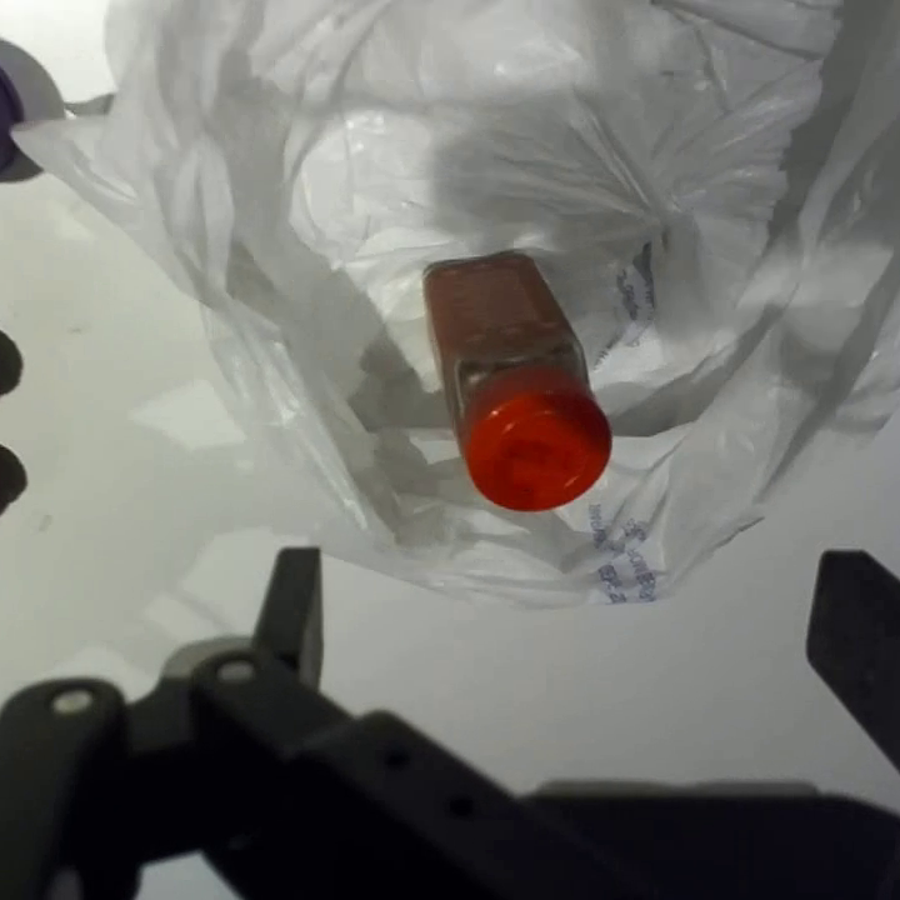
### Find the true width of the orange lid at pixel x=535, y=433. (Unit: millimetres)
42 millimetres

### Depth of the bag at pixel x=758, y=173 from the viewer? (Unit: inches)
13.0 inches

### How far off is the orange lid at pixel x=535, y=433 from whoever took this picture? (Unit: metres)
0.263 metres

